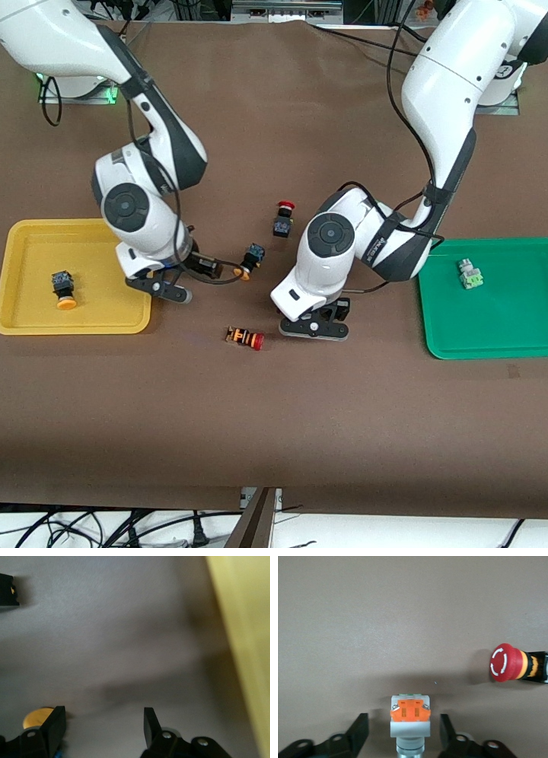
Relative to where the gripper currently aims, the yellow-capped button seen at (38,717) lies 7 centimetres left and 2 centimetres down.
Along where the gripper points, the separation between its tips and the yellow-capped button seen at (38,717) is 3 centimetres.
